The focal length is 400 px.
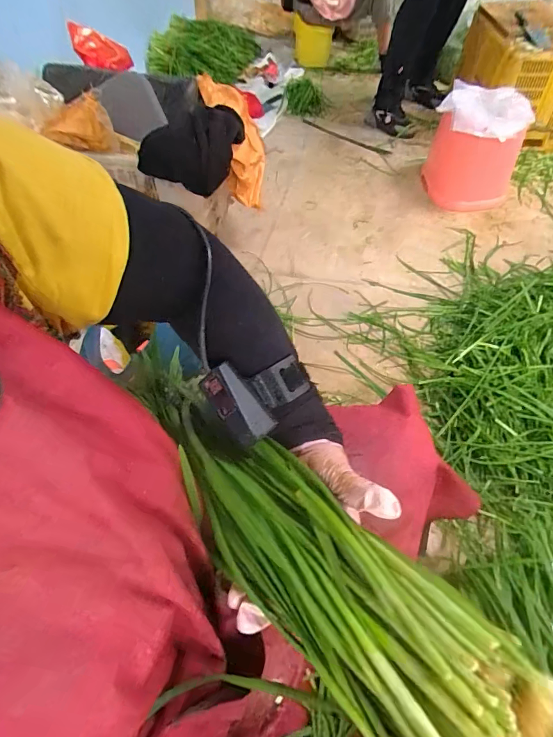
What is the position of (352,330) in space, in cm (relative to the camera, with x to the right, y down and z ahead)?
(21.8, -10.9, 115.7)

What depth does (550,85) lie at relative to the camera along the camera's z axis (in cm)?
147.4

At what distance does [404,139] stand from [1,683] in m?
2.003

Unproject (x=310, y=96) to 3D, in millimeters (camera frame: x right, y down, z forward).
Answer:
(166, -1339, 1983)

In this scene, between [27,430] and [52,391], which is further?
[52,391]

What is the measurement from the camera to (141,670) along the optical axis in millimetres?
240

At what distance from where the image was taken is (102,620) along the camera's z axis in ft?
0.745

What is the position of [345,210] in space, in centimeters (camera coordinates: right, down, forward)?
(26.1, -59.5, 151.1)

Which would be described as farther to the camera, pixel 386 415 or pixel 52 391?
pixel 386 415

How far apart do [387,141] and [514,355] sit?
4.086 ft

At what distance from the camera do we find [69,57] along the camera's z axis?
1.269m

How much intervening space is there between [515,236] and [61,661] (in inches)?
63.03

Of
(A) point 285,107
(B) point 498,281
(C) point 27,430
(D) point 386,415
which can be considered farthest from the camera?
(A) point 285,107

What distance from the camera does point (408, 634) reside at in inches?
8.74

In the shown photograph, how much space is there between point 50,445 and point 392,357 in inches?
38.84

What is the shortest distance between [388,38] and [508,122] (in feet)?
4.474

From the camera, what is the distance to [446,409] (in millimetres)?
977

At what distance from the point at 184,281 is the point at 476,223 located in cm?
139.4

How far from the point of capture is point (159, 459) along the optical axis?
0.923 ft

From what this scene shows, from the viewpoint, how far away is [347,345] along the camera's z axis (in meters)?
1.129

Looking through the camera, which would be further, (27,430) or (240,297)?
(240,297)

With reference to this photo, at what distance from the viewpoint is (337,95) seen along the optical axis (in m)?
2.173

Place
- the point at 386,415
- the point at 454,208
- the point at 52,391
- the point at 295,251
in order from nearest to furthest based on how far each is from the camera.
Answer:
the point at 52,391 < the point at 386,415 < the point at 295,251 < the point at 454,208
